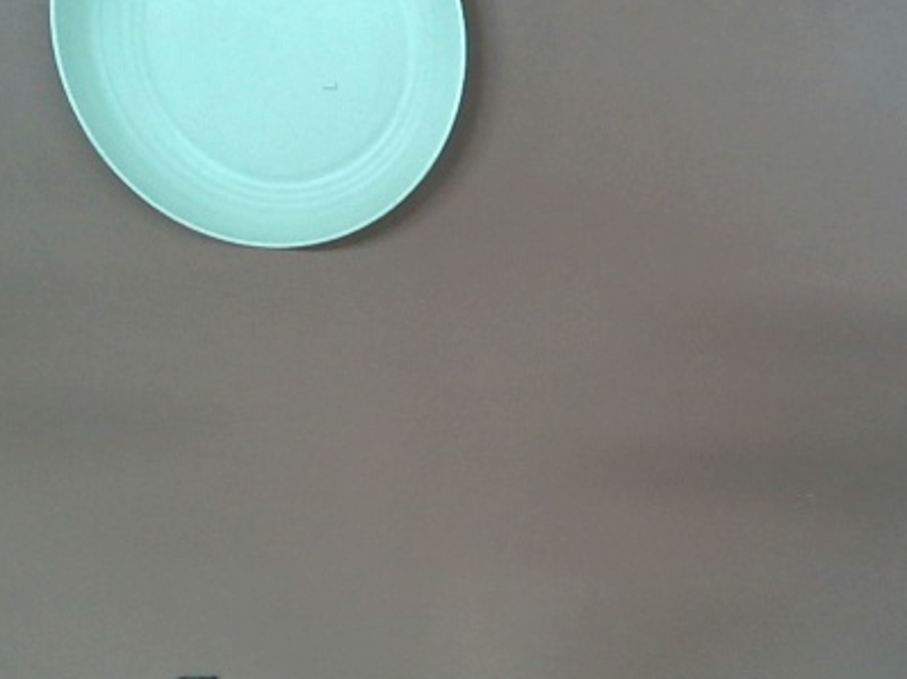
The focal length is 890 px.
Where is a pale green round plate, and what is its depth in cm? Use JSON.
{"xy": [260, 28], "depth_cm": 50.2}
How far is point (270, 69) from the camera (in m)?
0.509
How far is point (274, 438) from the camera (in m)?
0.587
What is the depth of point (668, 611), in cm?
63.8
